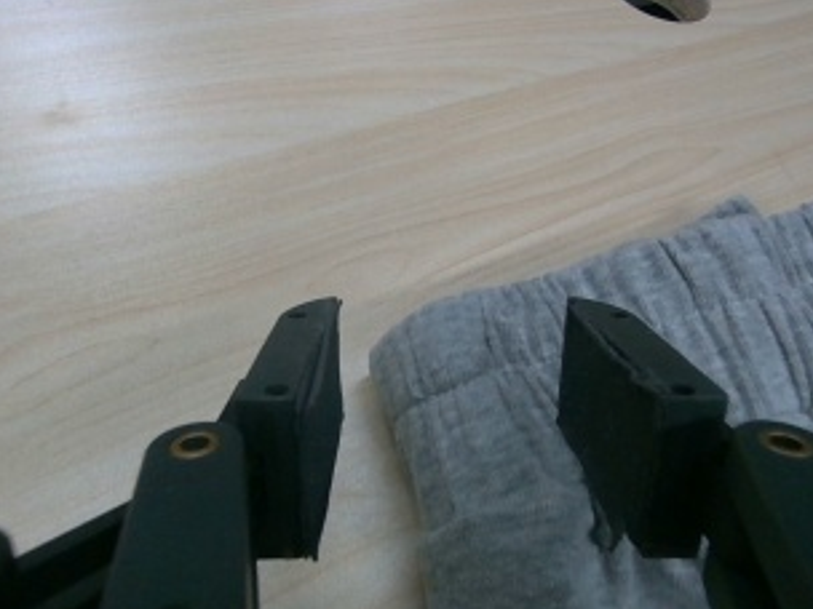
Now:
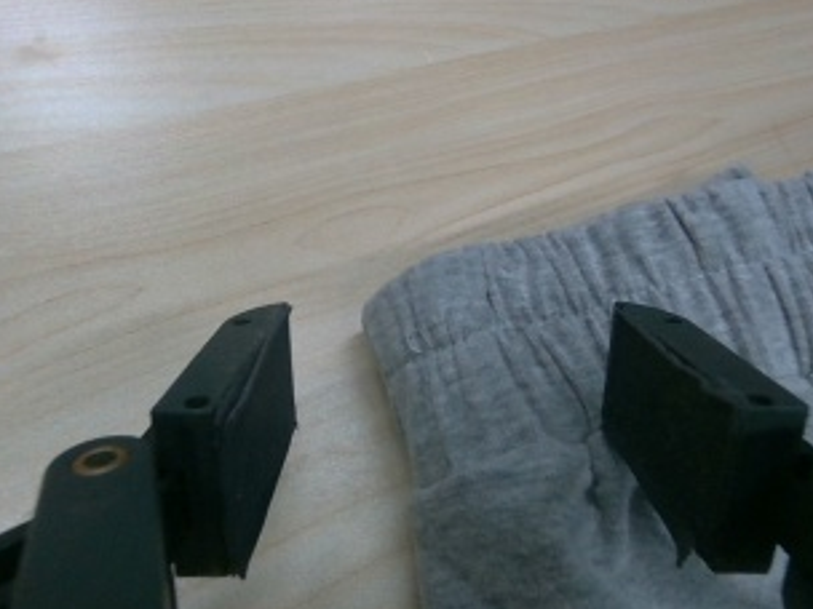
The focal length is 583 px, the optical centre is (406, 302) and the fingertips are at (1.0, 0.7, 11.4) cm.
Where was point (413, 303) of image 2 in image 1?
[414, 349]
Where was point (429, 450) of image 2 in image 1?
[434, 493]
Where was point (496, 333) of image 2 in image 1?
[495, 377]
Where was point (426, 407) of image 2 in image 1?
[429, 451]
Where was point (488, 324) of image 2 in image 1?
[487, 368]
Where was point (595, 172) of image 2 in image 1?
[597, 207]
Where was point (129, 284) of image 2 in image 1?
[147, 336]
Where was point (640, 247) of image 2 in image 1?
[635, 287]
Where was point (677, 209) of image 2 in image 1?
[670, 249]
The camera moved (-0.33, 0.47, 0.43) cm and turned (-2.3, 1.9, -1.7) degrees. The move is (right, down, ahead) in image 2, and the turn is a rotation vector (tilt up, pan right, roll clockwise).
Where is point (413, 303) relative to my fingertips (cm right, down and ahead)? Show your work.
In image 1: (414, 349)
Lens distortion: small
Without the rotation = (414, 349) rotated by (2.3, -1.9, 1.7) degrees = (394, 325)
Disparity in y = 325 - 303 = 22 px
Pixels from centre = 325 - 302 = 23 px
Depth = (focal length * move down - pixels from centre * move ahead) / disparity = (583 * 0.47 - 23 * 0.43) / 22 = (274.01 - 9.89) / 22 = 264.12 / 22 = 12.0 cm
Right of the camera = (x - centre x) * depth / focal length = (413 - 406) * 12.0 / 583 = 0.1 cm
Down from the camera = (y - centre y) * depth / focal length = (303 - 302) * 12.0 / 583 = 0.0 cm
Offset = (right, down, depth) - fingertips = (0.1, 0.0, 12.0) - (1.0, 0.7, 11.4) = (-0.9, -0.7, 0.6) cm
Between the fingers? maybe
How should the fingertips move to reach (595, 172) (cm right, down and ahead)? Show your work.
In image 1: (597, 207)
Lens distortion: small
Without the rotation = (597, 207) rotated by (2.3, -1.9, 1.7) degrees = (580, 189)
Disparity in y = 189 - 172 = 17 px
Pixels from centre = 189 - 302 = -113 px
Depth = (focal length * move down - pixels from centre * move ahead) / disparity = (583 * 0.47 - (-113) * 0.43) / 17 = (274.01 - (-48.59)) / 17 = 322.6 / 17 = 19.0 cm
Right of the camera = (x - centre x) * depth / focal length = (595 - 406) * 19.0 / 583 = 6.2 cm
Down from the camera = (y - centre y) * depth / focal length = (172 - 302) * 19.0 / 583 = -4.2 cm
Offset = (right, down, depth) - fingertips = (6.2, -4.2, 19.0) - (1.0, 0.7, 11.4) = (5.2, -4.9, 7.6) cm
Between the fingers? no
